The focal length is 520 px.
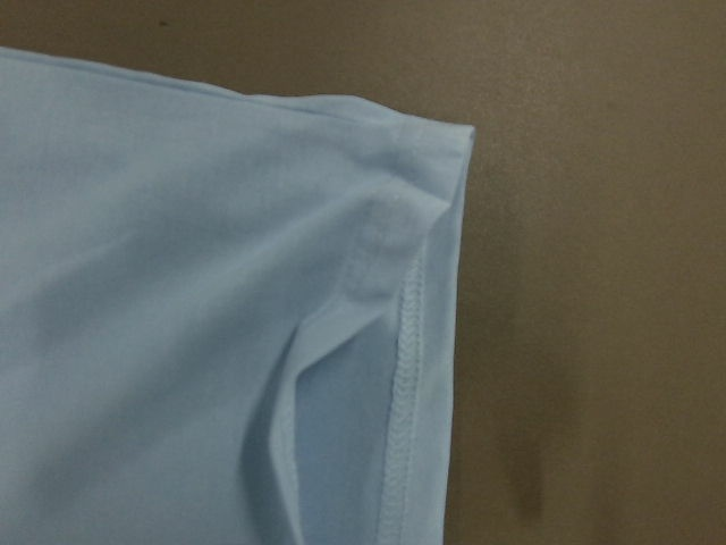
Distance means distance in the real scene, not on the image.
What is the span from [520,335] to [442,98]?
8.1cm

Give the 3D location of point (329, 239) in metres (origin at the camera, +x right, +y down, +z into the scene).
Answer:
(-0.011, -0.010, 0.161)

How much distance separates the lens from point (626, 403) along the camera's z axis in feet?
0.557

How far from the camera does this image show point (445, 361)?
0.163 metres

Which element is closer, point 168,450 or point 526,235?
point 168,450

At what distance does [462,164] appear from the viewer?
0.169m

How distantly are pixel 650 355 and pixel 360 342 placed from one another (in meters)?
0.096

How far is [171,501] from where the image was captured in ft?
0.489

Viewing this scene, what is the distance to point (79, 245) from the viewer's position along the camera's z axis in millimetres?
154

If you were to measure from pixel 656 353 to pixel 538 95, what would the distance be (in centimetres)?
9.4

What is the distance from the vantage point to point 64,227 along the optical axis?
0.155 metres

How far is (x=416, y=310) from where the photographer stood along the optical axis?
0.164 metres

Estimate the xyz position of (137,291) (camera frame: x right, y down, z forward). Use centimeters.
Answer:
(-6.7, 0.6, 15.5)

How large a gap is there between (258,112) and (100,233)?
0.060 m

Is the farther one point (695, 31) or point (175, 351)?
point (695, 31)

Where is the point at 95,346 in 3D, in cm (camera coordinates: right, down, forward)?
(-7.8, 2.2, 15.2)

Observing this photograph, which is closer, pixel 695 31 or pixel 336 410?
pixel 336 410

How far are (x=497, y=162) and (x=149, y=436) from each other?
136mm

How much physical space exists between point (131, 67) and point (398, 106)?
0.279 feet

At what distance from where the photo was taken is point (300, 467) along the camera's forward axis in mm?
154

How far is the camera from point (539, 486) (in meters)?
0.164
